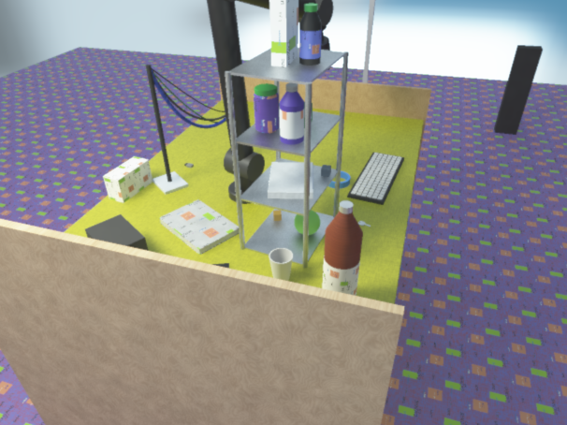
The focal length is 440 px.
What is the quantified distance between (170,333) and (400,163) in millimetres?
1164

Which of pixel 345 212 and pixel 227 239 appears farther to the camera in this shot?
pixel 227 239

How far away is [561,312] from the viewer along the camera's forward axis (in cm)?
220.9

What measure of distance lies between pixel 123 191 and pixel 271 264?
2.230 feet

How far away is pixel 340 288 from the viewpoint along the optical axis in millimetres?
1078

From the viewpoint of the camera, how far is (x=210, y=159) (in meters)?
1.835

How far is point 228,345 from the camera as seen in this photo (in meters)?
0.915

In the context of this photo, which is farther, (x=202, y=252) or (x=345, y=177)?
(x=345, y=177)

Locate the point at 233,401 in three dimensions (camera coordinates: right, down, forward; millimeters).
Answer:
(-117, 443, 1033)

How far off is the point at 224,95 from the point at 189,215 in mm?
410

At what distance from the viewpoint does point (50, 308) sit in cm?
106.0

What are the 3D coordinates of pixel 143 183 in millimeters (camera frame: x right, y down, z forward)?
(-523, -110, 1645)

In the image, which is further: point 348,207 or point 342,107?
point 342,107

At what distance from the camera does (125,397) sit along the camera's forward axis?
47.27 inches

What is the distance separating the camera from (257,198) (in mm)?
1246

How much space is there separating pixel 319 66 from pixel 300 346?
2.136 feet

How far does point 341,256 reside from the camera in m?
1.019

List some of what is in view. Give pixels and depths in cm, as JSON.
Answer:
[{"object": "box", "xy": [288, 181], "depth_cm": 128.1}, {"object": "bottle", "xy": [310, 36], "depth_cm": 104.1}, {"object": "book", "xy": [199, 227], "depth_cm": 141.4}, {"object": "cup", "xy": [281, 268], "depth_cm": 118.7}]
